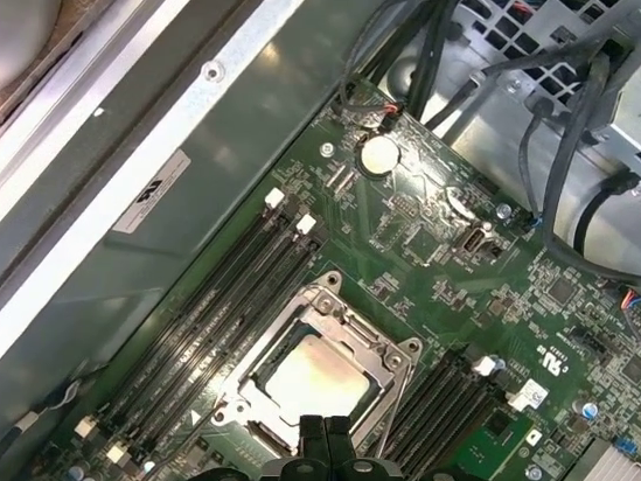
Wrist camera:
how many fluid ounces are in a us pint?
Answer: there are 16 us fluid ounces in a us pint.
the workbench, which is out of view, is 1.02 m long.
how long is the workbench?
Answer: the workbench is 1.02 m long.
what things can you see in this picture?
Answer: there's a green circuit board with a processor, memory slots, a round coin battery, black cables, a metal case and a black gripper.
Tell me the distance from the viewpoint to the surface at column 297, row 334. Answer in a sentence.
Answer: The surface at column 297, row 334 is at a depth of 24.0 cm.
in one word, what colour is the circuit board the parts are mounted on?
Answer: green
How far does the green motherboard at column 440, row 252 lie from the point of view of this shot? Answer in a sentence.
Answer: Along the camera's viewing axis, the green motherboard at column 440, row 252 is 25.1 cm out.
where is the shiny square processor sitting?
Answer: in the metal socket frame on the green board
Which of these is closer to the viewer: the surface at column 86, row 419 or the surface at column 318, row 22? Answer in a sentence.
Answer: For the surface at column 86, row 419 versus the surface at column 318, row 22, closer to the camera is the surface at column 318, row 22.
